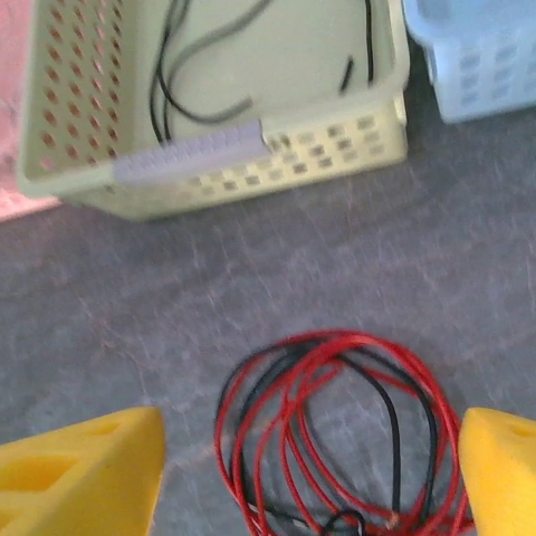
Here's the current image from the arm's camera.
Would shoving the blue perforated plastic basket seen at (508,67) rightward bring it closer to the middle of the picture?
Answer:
no
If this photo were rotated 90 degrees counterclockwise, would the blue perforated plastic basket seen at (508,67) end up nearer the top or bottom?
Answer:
top
